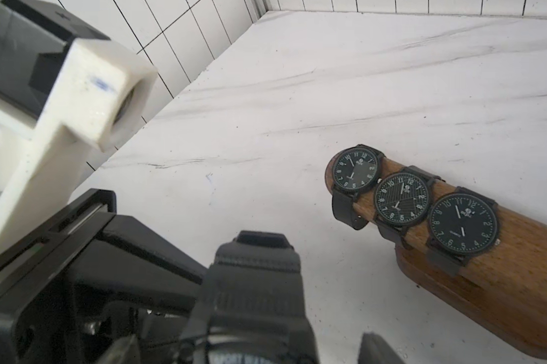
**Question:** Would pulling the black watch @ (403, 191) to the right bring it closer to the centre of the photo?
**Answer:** No.

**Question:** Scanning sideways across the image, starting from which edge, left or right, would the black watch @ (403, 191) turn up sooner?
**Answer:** Right.

